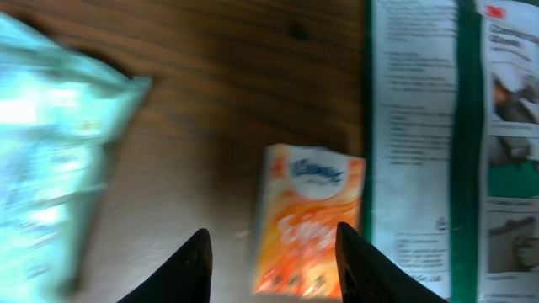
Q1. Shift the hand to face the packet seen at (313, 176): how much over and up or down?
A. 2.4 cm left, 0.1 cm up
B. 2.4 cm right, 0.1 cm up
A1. B

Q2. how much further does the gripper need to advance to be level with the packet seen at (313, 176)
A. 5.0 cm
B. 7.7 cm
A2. A

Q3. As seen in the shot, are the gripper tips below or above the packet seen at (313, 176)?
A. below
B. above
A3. A

